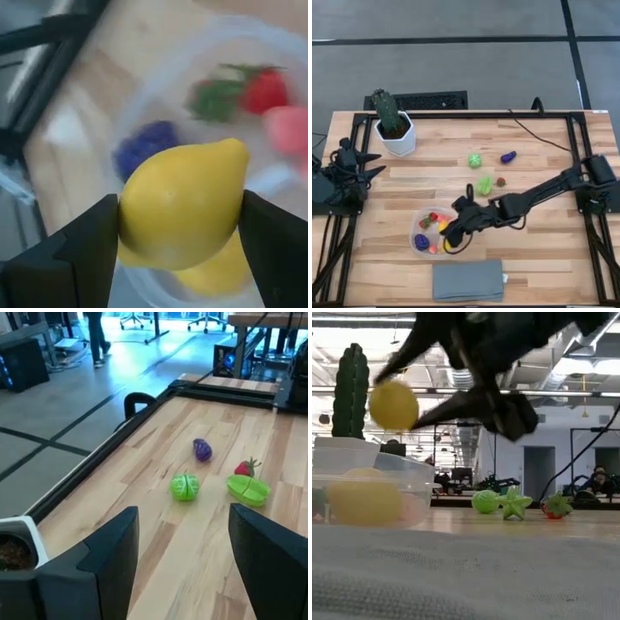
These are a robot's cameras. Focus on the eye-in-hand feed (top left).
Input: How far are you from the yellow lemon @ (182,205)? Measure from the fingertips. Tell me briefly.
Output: Estimated at 19 mm.
